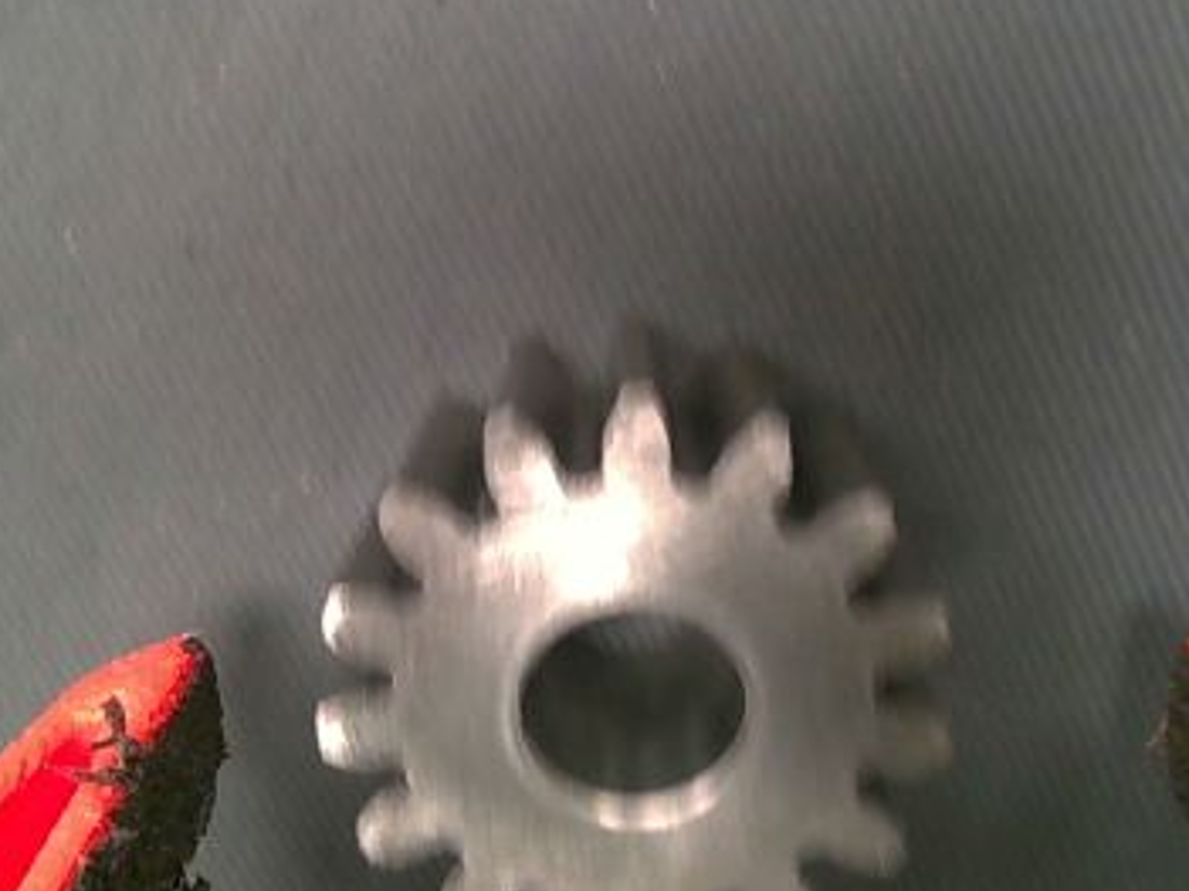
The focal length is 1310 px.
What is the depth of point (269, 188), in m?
0.104
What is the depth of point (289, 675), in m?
0.113
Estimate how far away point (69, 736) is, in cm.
8.0
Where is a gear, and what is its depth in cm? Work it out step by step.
Location: (658, 547)
Opposite edges: (391, 682), (895, 682)
Apparent size = 895 - 391 = 504 px
True size ≈ 3.4 cm
Distance = focal length × true size / apparent size = 1310 × 3.4 / 504 = 8.8 cm
